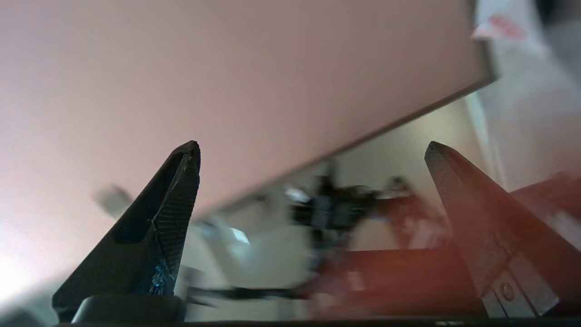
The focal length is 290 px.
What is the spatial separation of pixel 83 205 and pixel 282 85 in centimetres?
68.4

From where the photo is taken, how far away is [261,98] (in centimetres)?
88.9

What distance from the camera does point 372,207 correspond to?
71.4 centimetres

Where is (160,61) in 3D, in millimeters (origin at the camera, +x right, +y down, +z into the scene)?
(-370, -296, 833)

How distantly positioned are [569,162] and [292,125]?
755mm

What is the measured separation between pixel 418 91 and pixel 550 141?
371 millimetres

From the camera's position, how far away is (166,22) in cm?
80.7

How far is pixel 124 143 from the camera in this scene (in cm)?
80.4

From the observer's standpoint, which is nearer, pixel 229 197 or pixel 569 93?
pixel 569 93

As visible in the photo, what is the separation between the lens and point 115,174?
2.716ft

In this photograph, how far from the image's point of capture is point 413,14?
0.822m

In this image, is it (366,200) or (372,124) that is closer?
(366,200)

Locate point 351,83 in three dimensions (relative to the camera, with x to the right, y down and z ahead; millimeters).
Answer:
(193, -251, 899)

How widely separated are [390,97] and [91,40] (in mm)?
841

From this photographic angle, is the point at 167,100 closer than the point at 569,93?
No

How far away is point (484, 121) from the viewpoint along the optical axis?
3.341 feet

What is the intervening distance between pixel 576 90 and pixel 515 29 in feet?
0.628

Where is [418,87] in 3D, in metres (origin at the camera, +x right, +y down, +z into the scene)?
(0.406, -0.240, 0.905)

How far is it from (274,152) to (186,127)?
0.927ft

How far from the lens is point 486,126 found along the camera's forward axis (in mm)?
1024

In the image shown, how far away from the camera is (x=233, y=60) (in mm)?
848
